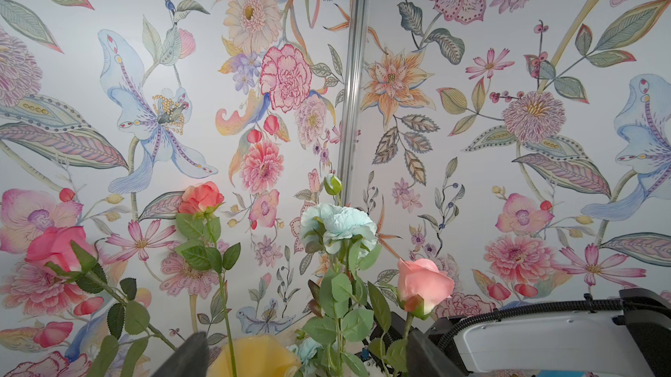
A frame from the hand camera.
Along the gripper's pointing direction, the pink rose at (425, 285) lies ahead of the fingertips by 5.6 in.
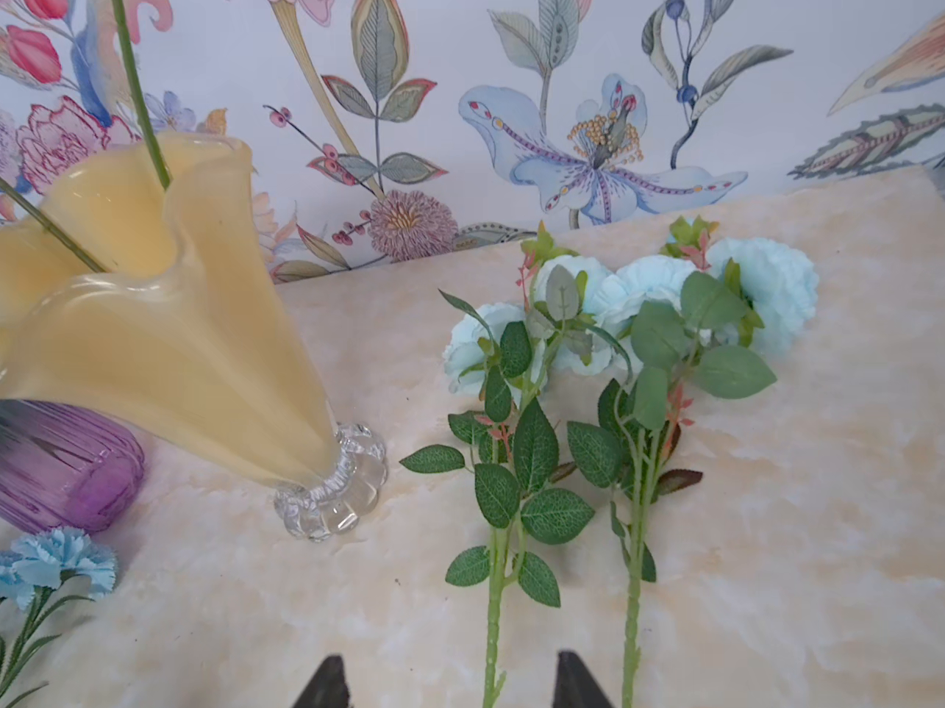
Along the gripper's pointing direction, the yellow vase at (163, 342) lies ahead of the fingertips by 4.9 in.
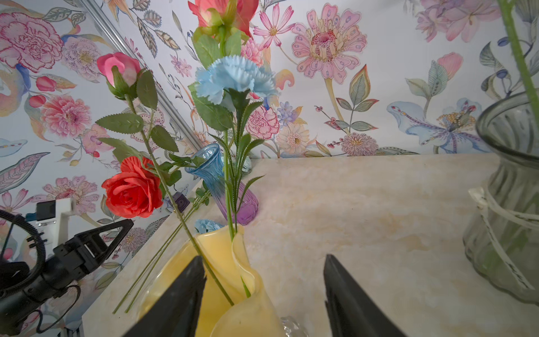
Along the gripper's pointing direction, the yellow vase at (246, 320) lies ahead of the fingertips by 0.8 in.
